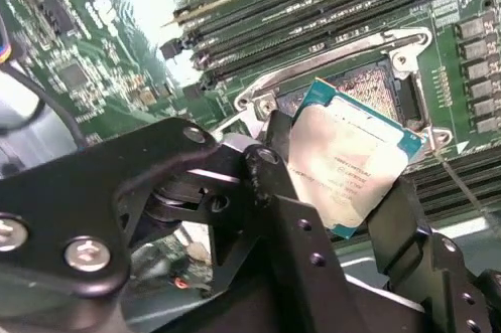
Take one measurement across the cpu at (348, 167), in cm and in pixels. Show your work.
Real size ≈ 4.3 cm
Opposite edges: (290, 134), (388, 190)
Apparent size = √((388 - 290)² + (190 - 134)²) = 113 px
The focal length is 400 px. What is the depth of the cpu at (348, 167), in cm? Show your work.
Depth = focal length · real size / apparent size = 400 · 4.3 / 113 = 15.2 cm
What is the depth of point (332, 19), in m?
0.186
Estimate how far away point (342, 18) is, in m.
0.186
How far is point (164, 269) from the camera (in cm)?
29.8
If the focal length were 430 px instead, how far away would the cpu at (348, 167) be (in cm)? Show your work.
Depth = focal length · real size / apparent size = 430 · 4.3 / 113 = 16.4 cm
